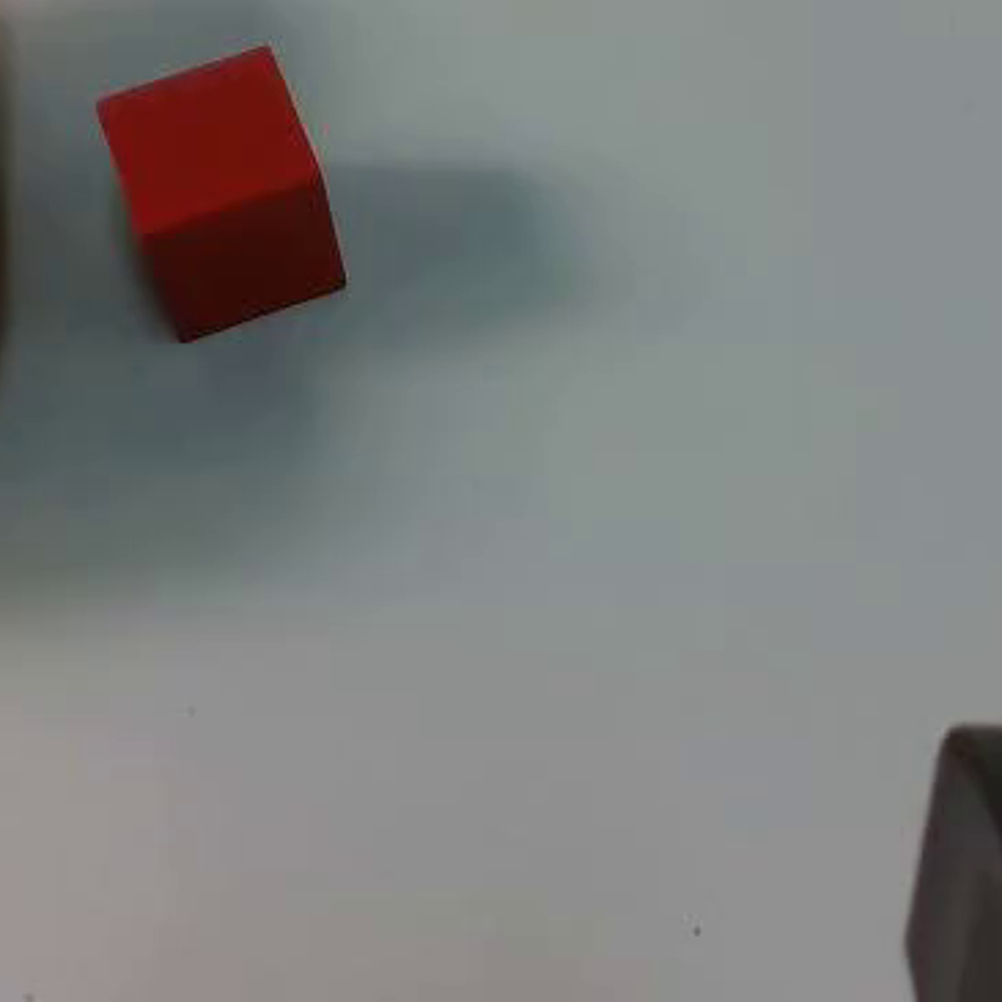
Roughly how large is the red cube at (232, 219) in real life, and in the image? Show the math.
True size ~ 6.5 cm
Edge pixels: (184, 73), (263, 310)
Size in the image = sqrt((263 - 184)**2 + (310 - 73)**2) = 250 px
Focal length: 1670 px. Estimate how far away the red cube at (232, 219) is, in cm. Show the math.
Depth = focal length * true size / size in the image = 1670 * 6.5 / 250 = 43.4 cm
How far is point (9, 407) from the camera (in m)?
0.451
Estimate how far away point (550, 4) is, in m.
0.504
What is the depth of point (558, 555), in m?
0.407
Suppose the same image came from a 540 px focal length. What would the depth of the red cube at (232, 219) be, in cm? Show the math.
Depth = focal length * true size / size in the image = 540 * 6.5 / 250 = 14.0 cm
